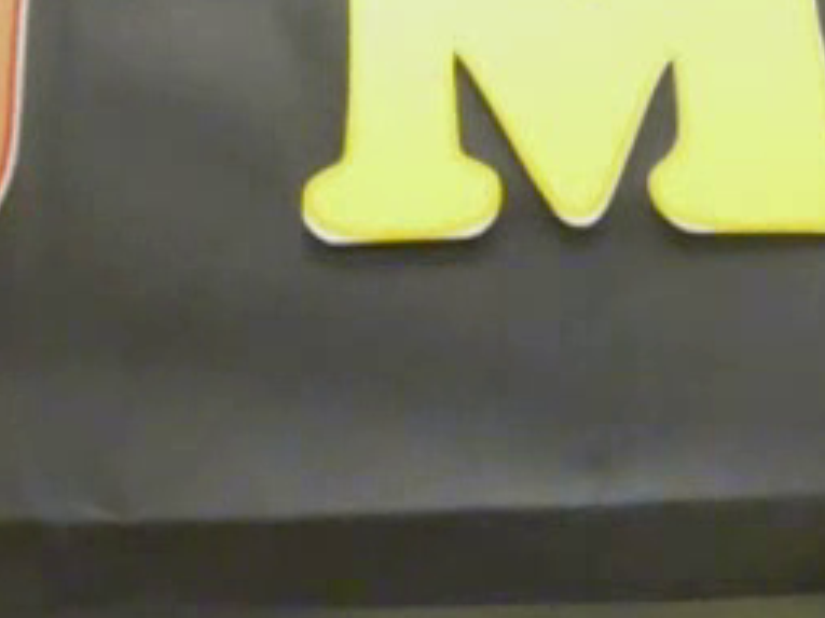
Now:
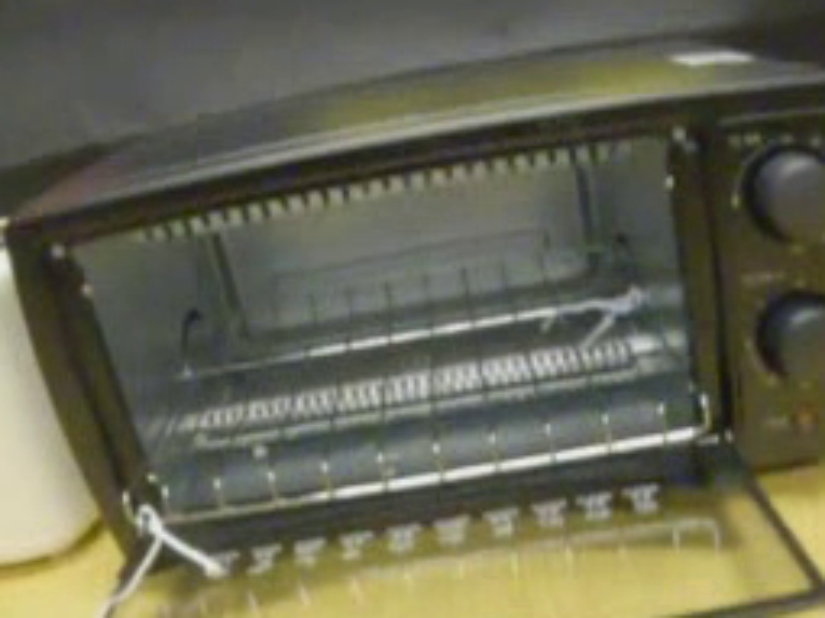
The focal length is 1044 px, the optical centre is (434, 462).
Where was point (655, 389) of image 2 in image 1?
out of view
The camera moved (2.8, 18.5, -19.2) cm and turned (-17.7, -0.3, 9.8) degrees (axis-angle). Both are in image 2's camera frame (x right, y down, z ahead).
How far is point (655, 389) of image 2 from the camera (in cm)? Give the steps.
Same point in image 1: out of view, so can't triangulate
Depth by eye ≈ 46.2 cm
